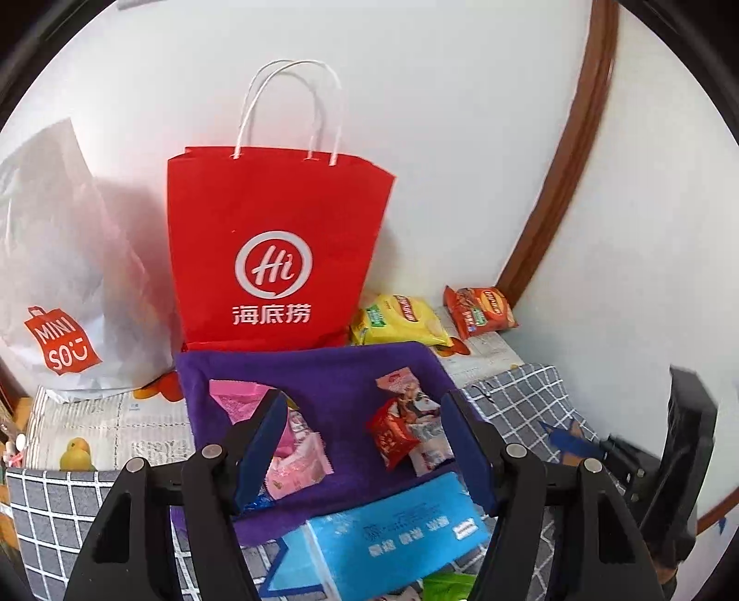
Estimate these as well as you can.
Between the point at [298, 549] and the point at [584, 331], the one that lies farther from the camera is the point at [584, 331].
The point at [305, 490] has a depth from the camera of 24.6 centimeters.
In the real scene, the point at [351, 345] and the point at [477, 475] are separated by 37.3 centimeters, point to point.
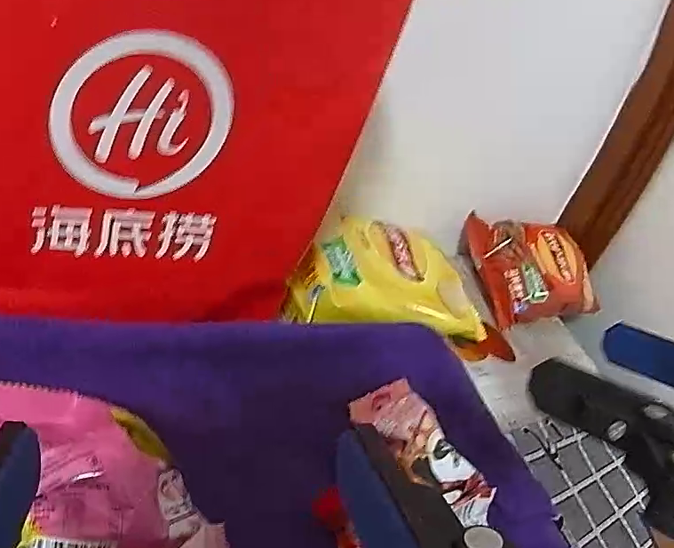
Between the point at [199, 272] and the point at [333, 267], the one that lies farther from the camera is the point at [333, 267].
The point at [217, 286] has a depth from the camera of 31.0 centimeters.
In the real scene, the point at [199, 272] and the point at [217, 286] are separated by 1.7 centimeters, point to point.
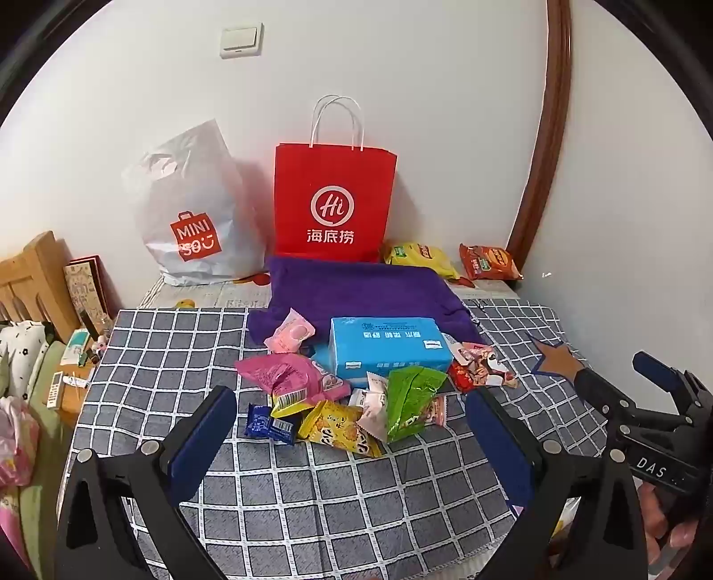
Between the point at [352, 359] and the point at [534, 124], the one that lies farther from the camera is the point at [534, 124].
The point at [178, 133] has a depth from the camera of 41.7 centimeters.
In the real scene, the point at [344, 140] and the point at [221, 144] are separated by 26.3 centimeters, point to point.
